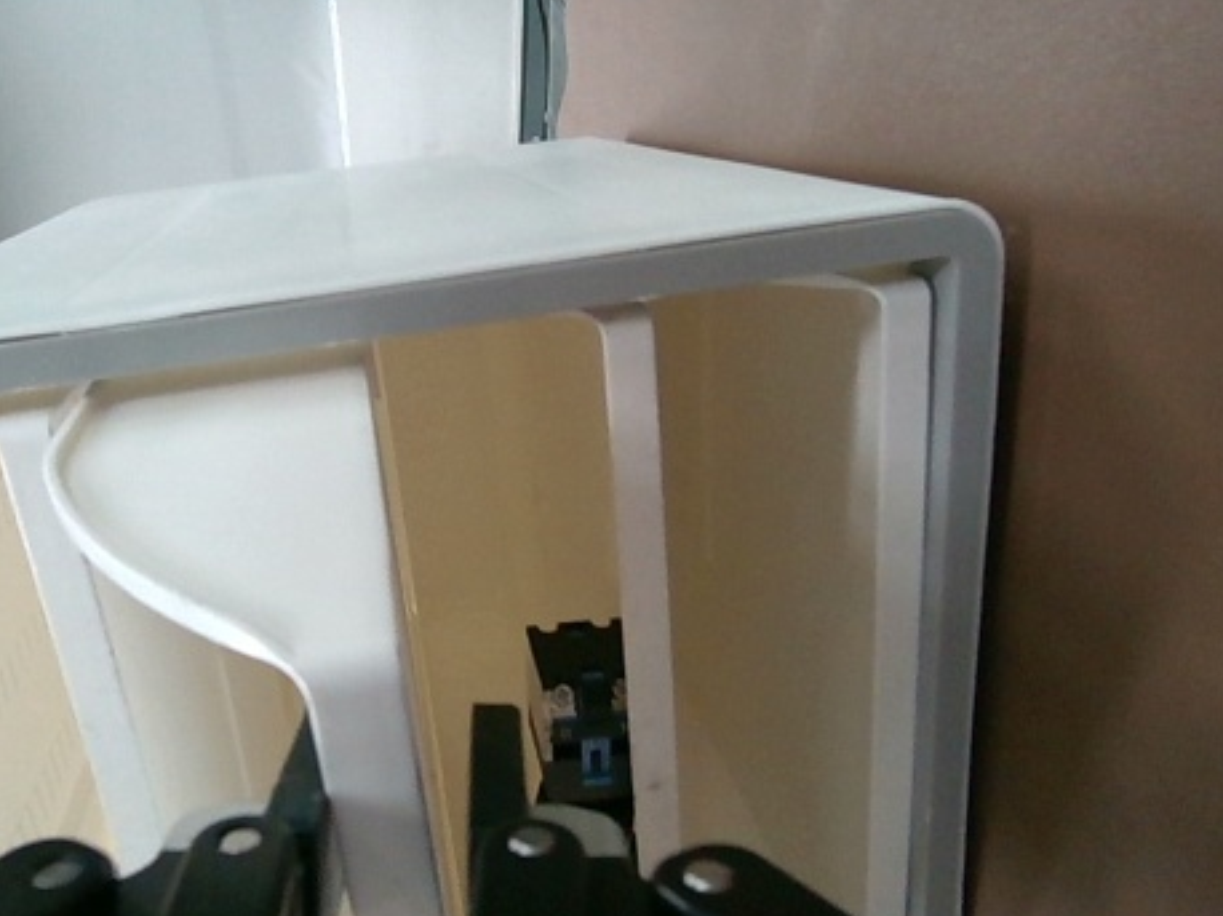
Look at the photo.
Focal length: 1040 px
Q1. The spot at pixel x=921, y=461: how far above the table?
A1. Around 2.1 cm

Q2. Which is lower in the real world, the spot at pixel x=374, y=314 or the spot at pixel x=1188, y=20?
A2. The spot at pixel x=1188, y=20

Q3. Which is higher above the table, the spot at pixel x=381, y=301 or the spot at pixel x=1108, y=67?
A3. The spot at pixel x=381, y=301

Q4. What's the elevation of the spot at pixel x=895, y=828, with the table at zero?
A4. Around 2.1 cm

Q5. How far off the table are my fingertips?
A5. Around 15.7 cm

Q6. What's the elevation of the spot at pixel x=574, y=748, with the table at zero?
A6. Around 10.9 cm

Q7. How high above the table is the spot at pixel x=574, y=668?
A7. Around 10.6 cm

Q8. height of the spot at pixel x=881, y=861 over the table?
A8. Around 2.3 cm

